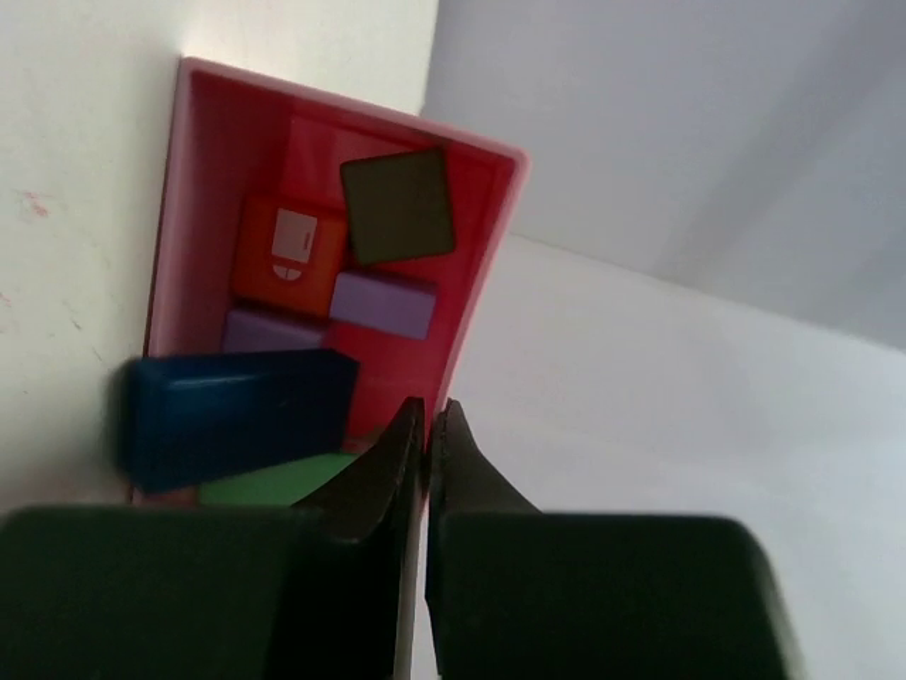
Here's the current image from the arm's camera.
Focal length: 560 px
Query: Seen from in front of a backlit sign showing this photo, does the blue block at x=215, y=417 appear to the right or left of the dark block at x=398, y=194?
Result: left
Query: To set a block down between the blue block at x=215, y=417 and the lilac cube at x=394, y=305 in the image, which side of the blue block at x=215, y=417 should it go on, right or left?
Result: right
Query: Going by the picture, should the green block at x=281, y=485 be shifted left or right to make it less off-centre?
Result: right
Query: Counting pixel rows from the top of the image, which of the dark block at x=398, y=194 or the green block at x=281, y=485 has the lower row index?
Result: the dark block
Query: Scanned at equal distance, which of the lilac cube at x=394, y=305 or the blue block at x=215, y=417 would fill fewer pixels of a time-of-flight sensor's image?
Result: the lilac cube
